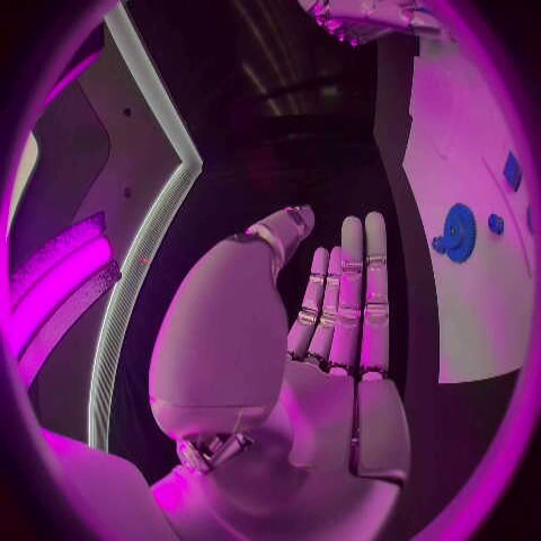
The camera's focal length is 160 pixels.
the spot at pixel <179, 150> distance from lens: 128 centimeters.
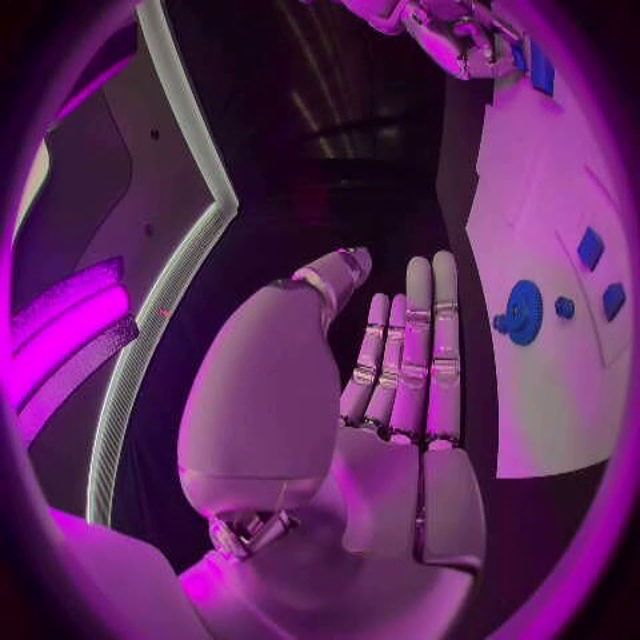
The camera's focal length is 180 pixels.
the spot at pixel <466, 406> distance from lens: 26 centimeters.
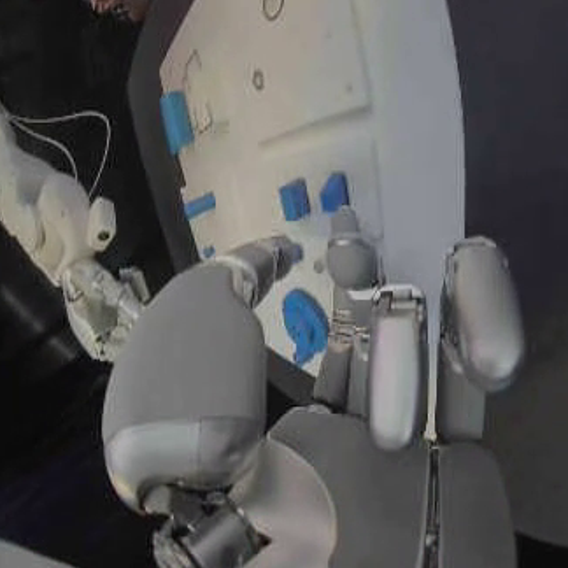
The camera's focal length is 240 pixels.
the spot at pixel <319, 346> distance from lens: 23 centimeters.
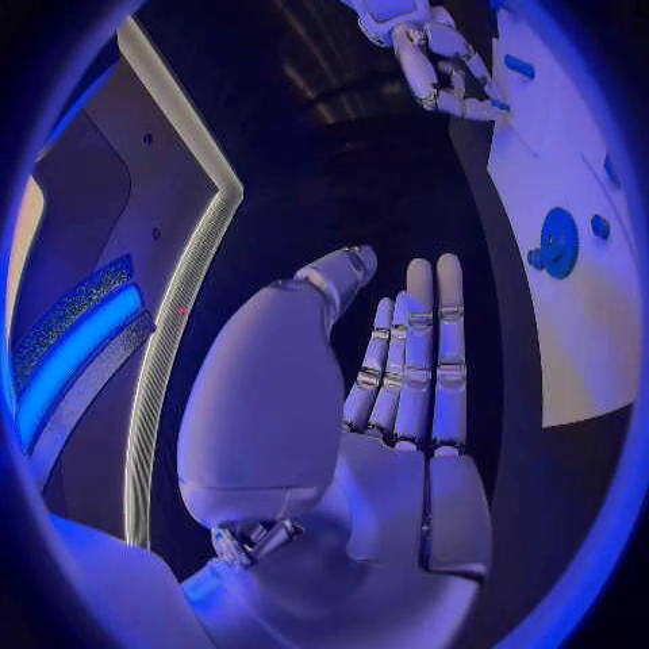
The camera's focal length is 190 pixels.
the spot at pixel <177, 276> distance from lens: 112 centimeters.
